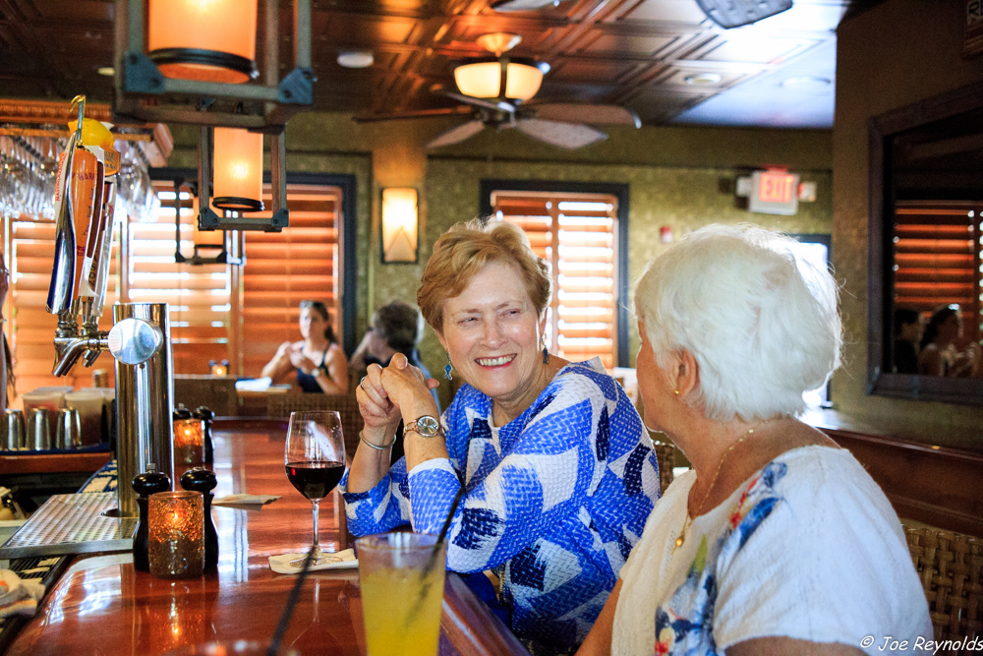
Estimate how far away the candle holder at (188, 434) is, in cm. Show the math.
Endpoints: (182, 403), (183, 465)
Actual span ≈ 17.4 cm
Apparent span = √((183 − 182)² + (465 − 403)²) = 62 px
Focal length ≈ 840 px
Depth = focal length × actual span / apparent span = 840 × 17.4 / 62 = 235.7 cm
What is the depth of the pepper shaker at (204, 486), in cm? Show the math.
Endpoints: (190, 469), (216, 566)
Actual span ≈ 16.0 cm
Apparent span = √((216 − 190)² + (566 − 469)²) = 100 px
Depth = focal length × actual span / apparent span = 840 × 16.0 / 100 = 134.4 cm
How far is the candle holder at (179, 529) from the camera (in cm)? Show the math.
Endpoints: (176, 491), (177, 578)
Actual span ≈ 13.2 cm
Apparent span = √((177 − 176)² + (578 − 491)²) = 87 px
Depth = focal length × actual span / apparent span = 840 × 13.2 / 87 = 127.4 cm
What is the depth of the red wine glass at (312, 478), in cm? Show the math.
Endpoints: (315, 410), (315, 546)
Actual span ≈ 23.5 cm
Apparent span = 546 − 410 = 136 px
Depth = focal length × actual span / apparent span = 840 × 23.5 / 136 = 145.1 cm
